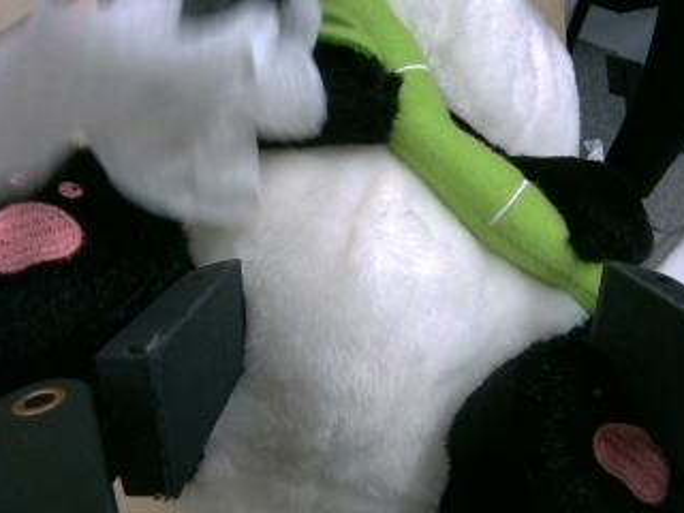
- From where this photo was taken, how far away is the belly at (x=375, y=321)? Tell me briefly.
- Close to 8.1 centimetres.
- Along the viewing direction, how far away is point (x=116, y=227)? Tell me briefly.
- Approximately 9.1 centimetres.
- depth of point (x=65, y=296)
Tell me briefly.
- Maybe 7.8 centimetres.
